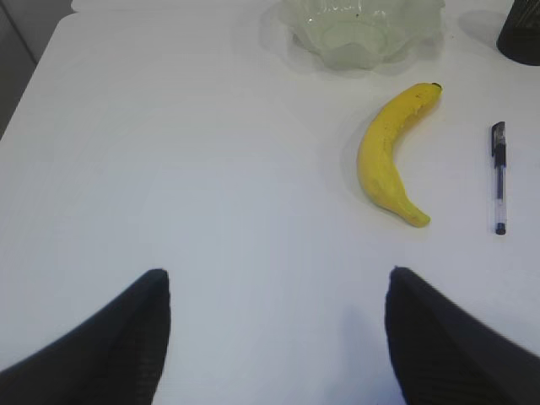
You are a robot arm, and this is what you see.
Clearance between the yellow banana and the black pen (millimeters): 63 mm
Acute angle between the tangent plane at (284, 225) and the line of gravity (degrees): 90 degrees
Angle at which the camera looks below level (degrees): 55 degrees
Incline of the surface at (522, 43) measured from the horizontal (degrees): 81 degrees
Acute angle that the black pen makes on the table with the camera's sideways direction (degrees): 74 degrees
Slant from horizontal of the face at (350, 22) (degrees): 3 degrees
